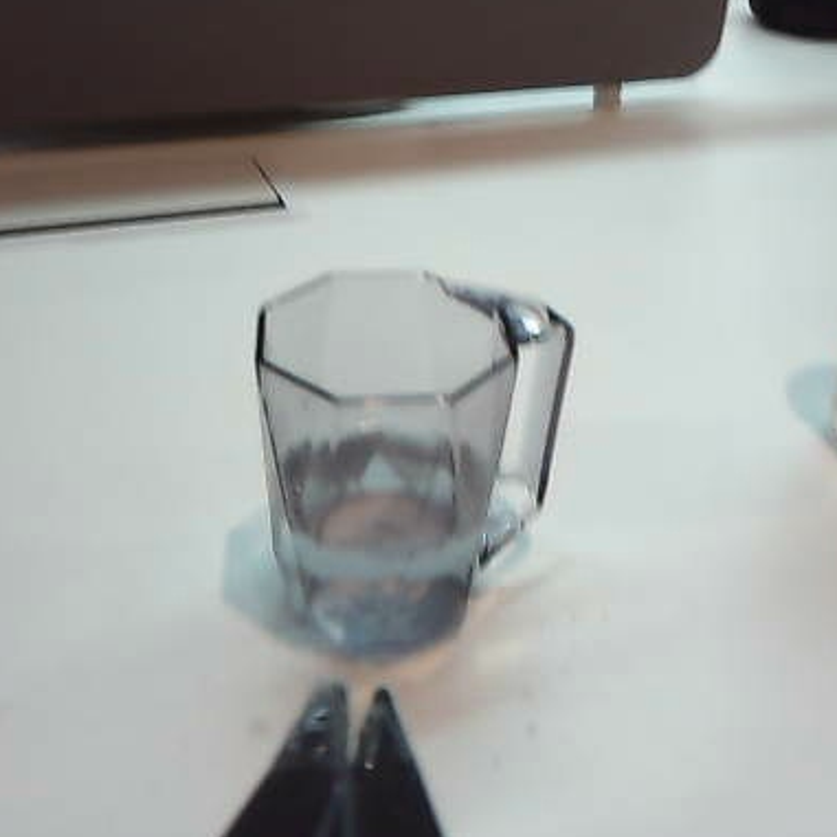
How far is the mug at (392, 455) from the end effector fingertips?
A: 0.117 m
B: 0.182 m
C: 0.281 m
B
